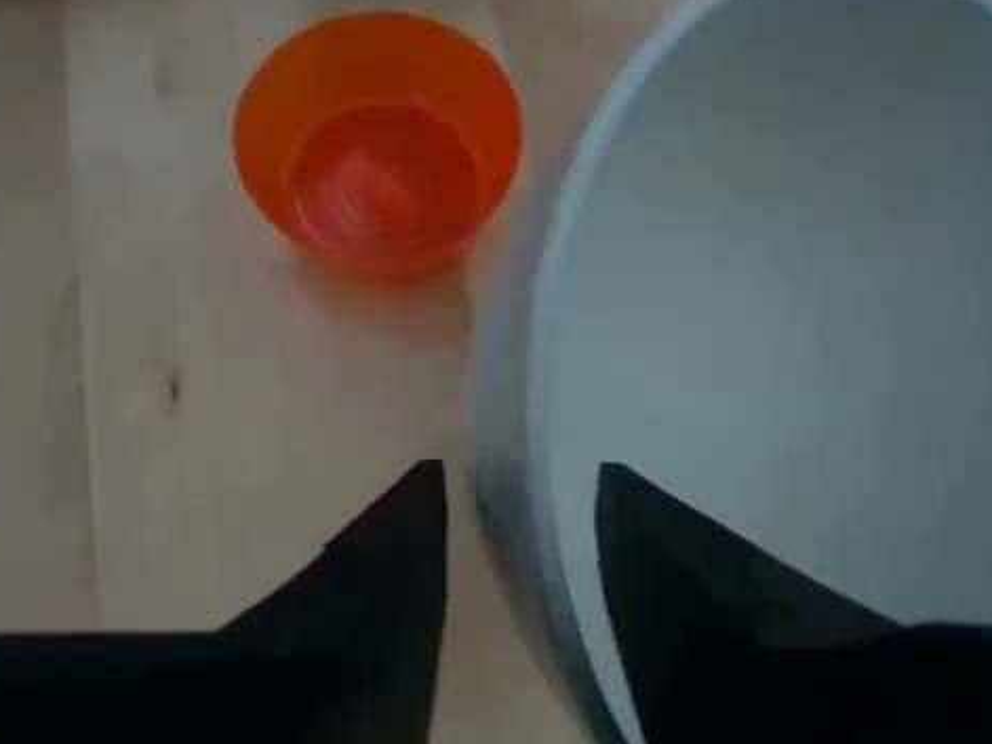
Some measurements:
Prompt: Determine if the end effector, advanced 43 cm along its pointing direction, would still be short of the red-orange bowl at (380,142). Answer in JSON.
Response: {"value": false}

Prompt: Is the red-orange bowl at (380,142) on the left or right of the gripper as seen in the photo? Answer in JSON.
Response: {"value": "left"}

